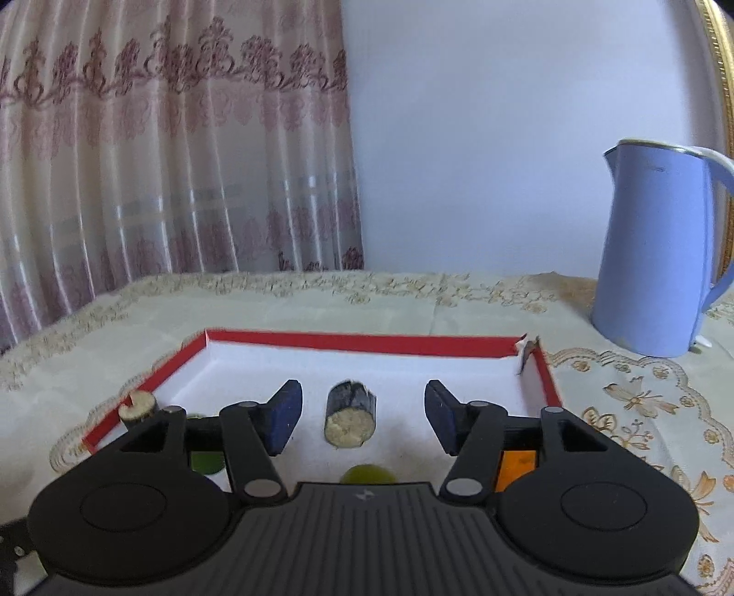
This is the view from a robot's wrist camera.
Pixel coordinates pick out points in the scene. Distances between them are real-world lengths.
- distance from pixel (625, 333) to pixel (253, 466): 39.1 cm
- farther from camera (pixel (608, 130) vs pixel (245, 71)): pixel (245, 71)
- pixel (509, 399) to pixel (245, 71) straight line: 108.7 cm
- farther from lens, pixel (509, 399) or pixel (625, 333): pixel (625, 333)
